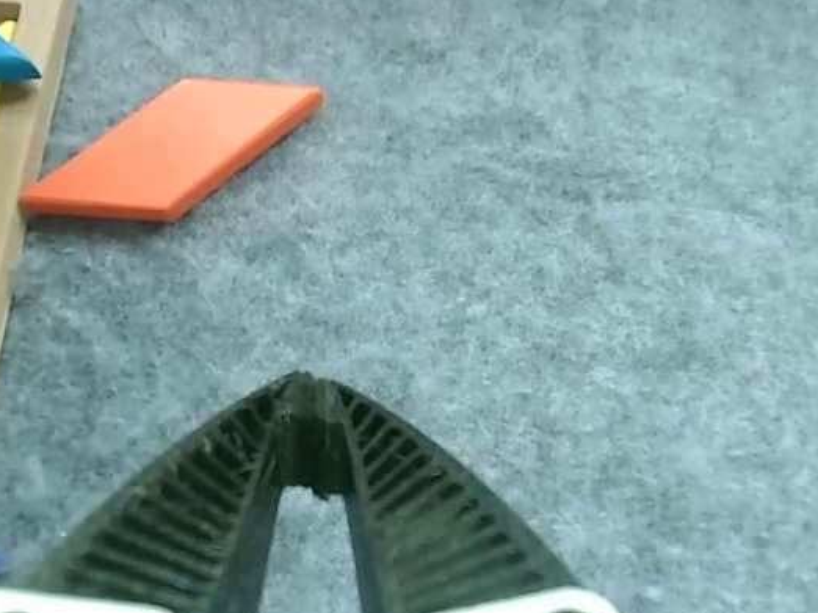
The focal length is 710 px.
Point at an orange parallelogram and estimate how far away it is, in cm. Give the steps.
Pixel: (171, 148)
Edge pixels: (142, 107), (206, 196)
Apparent size = sqrt((206 - 142)^2 + (196 - 107)^2) = 110 px
Real size: about 2.7 cm
Depth = focal length * real size / apparent size = 710 * 2.7 / 110 = 17.4 cm
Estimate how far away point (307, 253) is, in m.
0.171
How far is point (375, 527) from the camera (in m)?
0.088
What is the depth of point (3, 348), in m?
0.162
